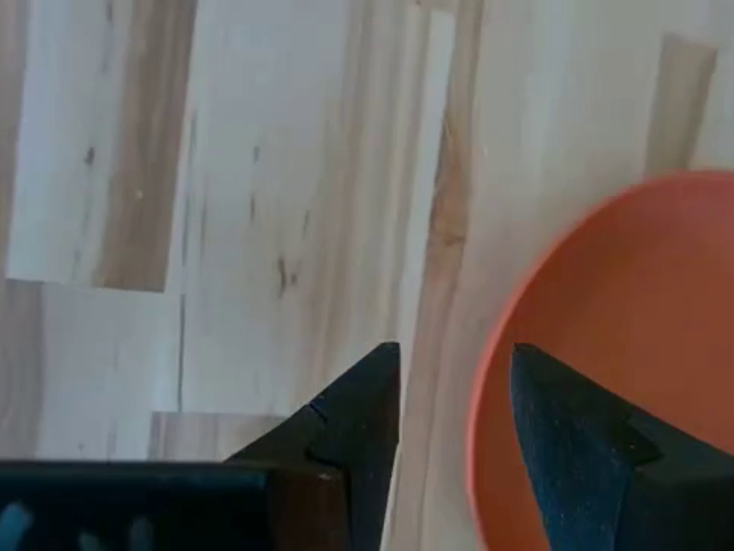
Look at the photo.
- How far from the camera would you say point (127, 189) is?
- ~166 mm
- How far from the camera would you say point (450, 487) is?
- ~198 mm
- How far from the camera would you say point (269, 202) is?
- ~176 mm
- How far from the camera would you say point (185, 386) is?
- ~174 mm
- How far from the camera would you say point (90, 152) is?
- ~163 mm
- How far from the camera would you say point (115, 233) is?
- ~167 mm
